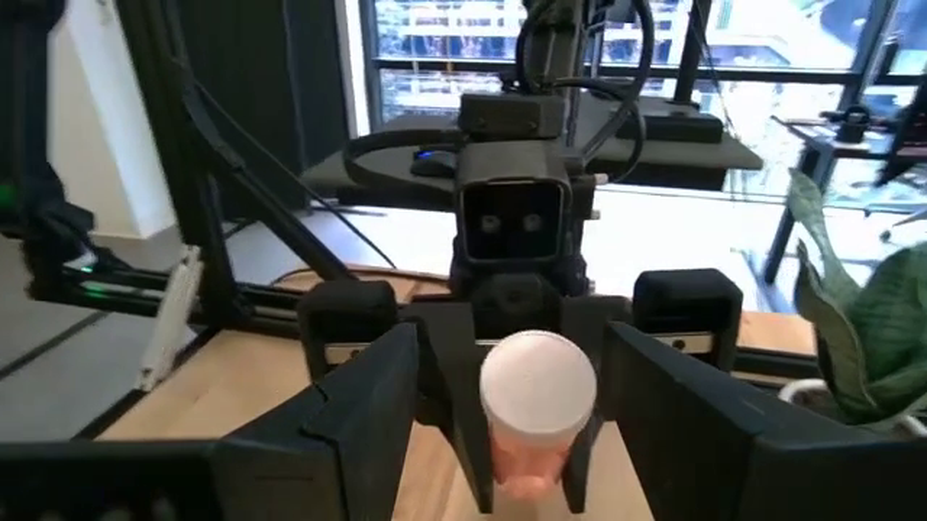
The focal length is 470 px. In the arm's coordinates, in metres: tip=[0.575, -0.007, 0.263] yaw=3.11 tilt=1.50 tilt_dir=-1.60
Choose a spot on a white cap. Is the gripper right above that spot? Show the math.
White cap: pixel (536, 374)
Where the gripper would land: (518, 343)
Offset right in the image ~ 0.003 m
Offset up in the image ~ -0.007 m
Image right, in the arm's axes = (cos(yaw), sin(yaw)) = (cos(3.11), sin(3.11)) = (-1.000, 0.032)
Image up, in the arm's axes = (-sin(yaw), cos(yaw)) = (-0.032, -1.000)
Move = offset right * image right + offset up * image up = 0.003 * (-1.000, 0.032) + (-0.007) * (-0.032, -1.000) = (-0.003, 0.007) m
Target = tip + move = (0.575, -0.007) + (-0.003, 0.007) = (0.572, 0.000) m
Length of the move = sqrt((-0.003)**2 + 0.007**2) = 0.008 m
Lined up (within 0.02 m)? 0.008 < 0.02, so yes
